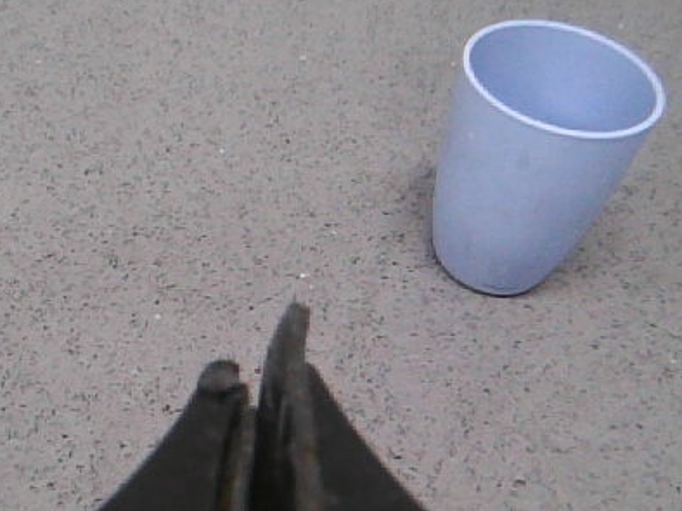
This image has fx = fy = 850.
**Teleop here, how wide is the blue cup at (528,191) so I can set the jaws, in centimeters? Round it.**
7 cm

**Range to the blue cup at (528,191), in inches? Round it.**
13 in

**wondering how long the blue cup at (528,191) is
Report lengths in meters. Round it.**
0.12 m

